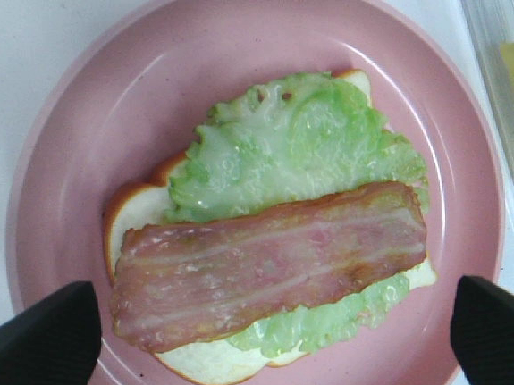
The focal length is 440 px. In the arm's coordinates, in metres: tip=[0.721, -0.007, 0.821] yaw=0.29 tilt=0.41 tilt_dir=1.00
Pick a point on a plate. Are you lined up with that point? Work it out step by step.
Plate: pixel (123, 109)
Going straight down, the gripper lands at: (232, 265)
Gap right in the picture ≈ -0.038 m
Gap up in the picture ≈ 0.058 m
Picture right, in the arm's axes = (cos(yaw), sin(yaw)) = (cos(0.29), sin(0.29)) = (0.958, 0.286)
Picture up, in the arm's axes = (-sin(yaw), cos(yaw)) = (-0.286, 0.958)
Move = gap right × picture right + gap up × picture up = -0.038 × (0.958, 0.286) + 0.058 × (-0.286, 0.958) = (-0.053, 0.045) m
New position = tip + move = (0.721, -0.007) + (-0.053, 0.045) = (0.668, 0.038) m
Length of the move = √((-0.053)² + 0.045²) = 0.070 m
Lined up (within 0.02 m)? 0.070 ≥ 0.02, so no
